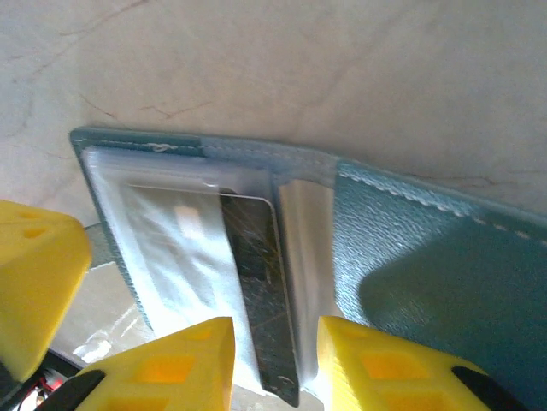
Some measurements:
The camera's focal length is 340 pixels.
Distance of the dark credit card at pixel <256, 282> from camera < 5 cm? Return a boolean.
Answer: False
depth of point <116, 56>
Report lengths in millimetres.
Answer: ~95 mm
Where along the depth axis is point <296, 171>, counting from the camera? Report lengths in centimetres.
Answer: ~8.3 cm
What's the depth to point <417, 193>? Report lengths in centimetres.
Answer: ~6.8 cm
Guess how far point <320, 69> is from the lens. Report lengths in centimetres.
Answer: ~7.2 cm
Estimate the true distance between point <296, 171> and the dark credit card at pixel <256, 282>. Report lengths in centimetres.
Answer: ~3.8 cm
